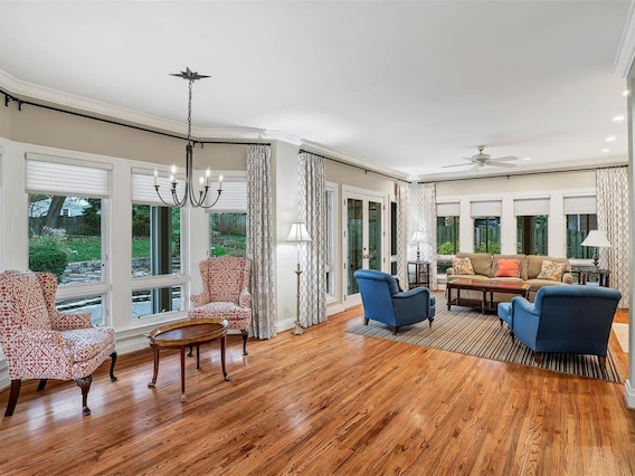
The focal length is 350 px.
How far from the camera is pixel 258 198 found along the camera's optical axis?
16.1 feet

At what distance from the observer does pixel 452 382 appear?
11.2ft

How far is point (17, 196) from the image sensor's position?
11.4 feet

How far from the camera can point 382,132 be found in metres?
5.07

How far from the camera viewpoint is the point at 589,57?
2.93m

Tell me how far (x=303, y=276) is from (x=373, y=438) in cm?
311

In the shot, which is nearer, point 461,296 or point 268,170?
point 268,170

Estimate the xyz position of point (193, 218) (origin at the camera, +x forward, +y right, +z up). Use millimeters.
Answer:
(4864, -1719, 272)

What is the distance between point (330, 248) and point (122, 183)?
350 cm

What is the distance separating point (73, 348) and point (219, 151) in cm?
307

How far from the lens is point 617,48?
2.78 metres

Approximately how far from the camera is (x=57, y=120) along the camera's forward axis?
3724 mm

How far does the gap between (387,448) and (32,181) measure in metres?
4.15

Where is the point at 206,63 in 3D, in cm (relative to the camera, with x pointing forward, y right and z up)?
(300, -95, 150)

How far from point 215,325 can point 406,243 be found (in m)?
5.87

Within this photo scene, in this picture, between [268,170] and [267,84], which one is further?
[268,170]

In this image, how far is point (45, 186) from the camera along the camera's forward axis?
12.1ft

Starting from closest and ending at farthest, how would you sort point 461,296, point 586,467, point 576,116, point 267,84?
point 586,467, point 267,84, point 576,116, point 461,296

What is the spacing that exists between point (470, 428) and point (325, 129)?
3829mm

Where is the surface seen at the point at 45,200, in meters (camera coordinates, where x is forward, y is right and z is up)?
(3.80, -2.97, 0.41)

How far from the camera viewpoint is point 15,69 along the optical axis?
3088 mm

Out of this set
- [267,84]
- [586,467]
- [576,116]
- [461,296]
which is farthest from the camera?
[461,296]

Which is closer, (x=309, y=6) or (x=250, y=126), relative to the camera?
(x=309, y=6)
